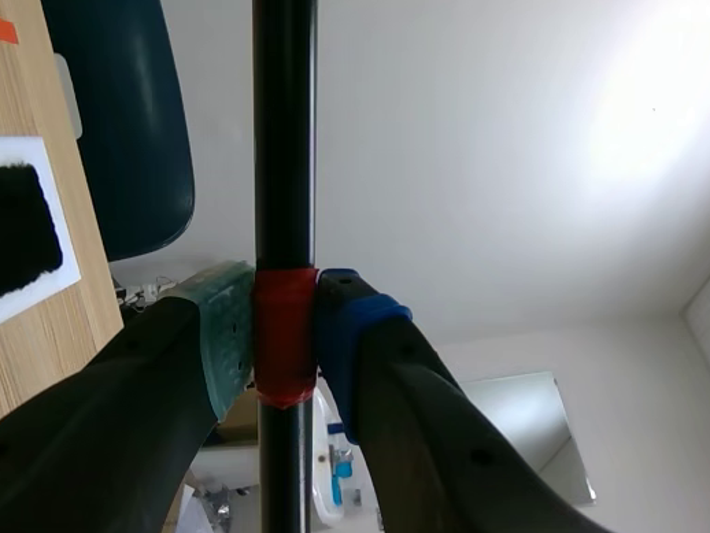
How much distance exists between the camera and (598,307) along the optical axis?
2.58 meters

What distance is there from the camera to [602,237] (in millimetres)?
2139

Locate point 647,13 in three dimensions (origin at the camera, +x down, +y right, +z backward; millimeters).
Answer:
(-650, 749, -1389)

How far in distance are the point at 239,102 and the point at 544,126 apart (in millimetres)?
915

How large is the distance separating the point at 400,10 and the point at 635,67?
0.71 m

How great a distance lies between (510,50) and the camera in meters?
1.43

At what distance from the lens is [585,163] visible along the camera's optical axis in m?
1.80

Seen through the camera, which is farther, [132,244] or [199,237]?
[199,237]

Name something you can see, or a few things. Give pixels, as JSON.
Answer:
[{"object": "rod", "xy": [283, 111]}]

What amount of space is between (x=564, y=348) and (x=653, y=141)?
123.6 centimetres

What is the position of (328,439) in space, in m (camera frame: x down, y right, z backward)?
(0.825, -0.129, -2.551)

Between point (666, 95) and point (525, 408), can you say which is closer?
point (666, 95)

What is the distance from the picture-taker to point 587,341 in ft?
8.83

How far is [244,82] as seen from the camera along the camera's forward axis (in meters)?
1.41

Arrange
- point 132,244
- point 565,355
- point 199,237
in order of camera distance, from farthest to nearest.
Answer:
point 565,355, point 199,237, point 132,244

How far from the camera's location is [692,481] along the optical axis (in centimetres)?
238.1

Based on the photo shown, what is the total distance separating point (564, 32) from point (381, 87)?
0.49 meters

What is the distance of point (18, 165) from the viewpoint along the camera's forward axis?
351mm
